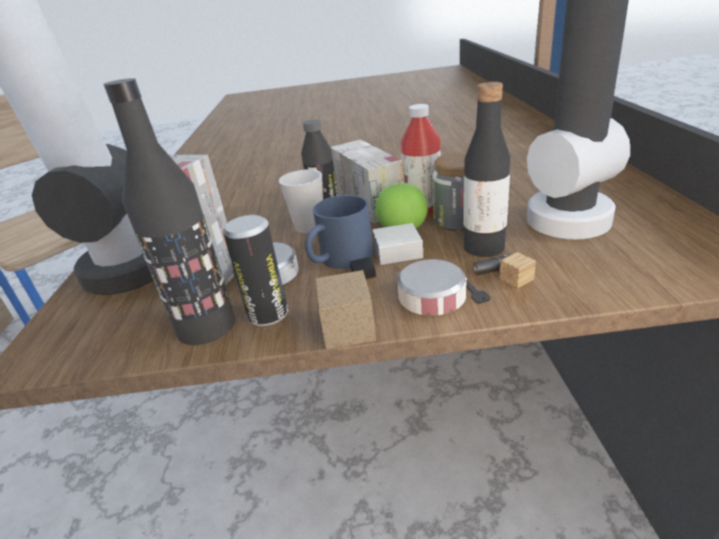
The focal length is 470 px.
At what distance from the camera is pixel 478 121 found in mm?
602

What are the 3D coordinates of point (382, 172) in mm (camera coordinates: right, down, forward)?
(38, -160, 774)

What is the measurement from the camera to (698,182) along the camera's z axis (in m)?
0.738

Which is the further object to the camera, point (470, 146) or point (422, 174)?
point (422, 174)

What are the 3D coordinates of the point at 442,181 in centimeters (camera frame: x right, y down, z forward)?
(12.7, -13.4, 71.9)

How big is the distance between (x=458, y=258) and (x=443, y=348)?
0.575 ft

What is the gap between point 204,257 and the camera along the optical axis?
0.537m

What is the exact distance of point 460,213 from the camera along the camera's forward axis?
73.2 centimetres

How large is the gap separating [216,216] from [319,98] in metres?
1.229

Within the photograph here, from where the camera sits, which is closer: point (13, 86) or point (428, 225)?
point (13, 86)

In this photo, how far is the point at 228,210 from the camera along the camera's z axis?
3.052 ft

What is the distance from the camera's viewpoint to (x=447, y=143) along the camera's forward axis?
1.140 meters

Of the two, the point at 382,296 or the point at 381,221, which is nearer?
the point at 382,296

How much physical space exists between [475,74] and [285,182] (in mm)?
1319

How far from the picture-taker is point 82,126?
62.5cm

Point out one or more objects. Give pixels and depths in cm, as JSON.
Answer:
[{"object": "mug", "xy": [341, 232], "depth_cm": 66.2}, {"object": "box", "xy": [345, 309], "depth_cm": 52.0}, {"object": "bottle", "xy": [170, 225], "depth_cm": 49.7}]

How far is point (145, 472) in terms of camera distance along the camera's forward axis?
1.248 metres

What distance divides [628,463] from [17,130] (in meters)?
2.073
